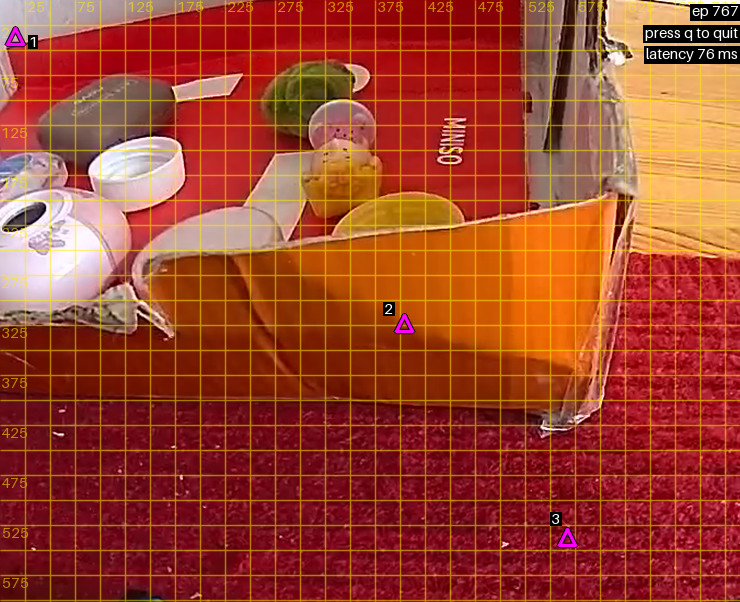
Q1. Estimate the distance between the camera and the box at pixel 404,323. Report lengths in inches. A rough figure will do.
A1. Its depth is about 4 inches.

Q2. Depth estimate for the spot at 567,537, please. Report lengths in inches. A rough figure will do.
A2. Roughly 4 inches from the viewpoint.

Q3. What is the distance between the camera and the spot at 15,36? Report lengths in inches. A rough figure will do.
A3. About 11 inches.

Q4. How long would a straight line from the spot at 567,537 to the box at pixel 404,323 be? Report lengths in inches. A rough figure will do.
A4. Roughly 2 inches in a straight line.

